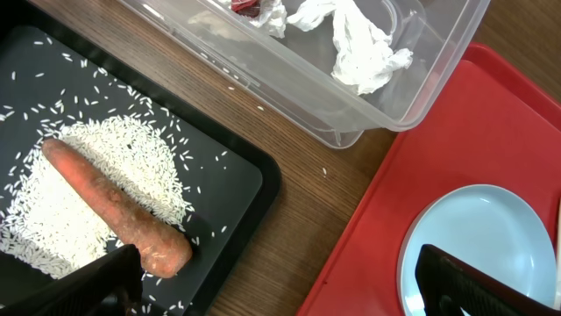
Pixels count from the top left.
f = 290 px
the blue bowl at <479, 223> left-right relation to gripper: right
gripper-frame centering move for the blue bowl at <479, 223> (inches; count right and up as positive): 8, -5
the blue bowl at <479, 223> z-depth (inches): 12
